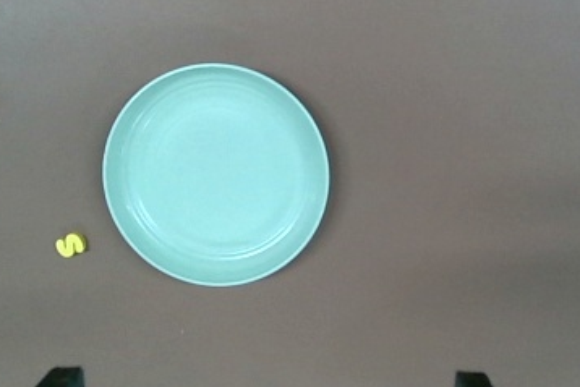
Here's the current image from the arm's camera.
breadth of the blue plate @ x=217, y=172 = 19.6 cm
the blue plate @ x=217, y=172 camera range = 56.7 cm
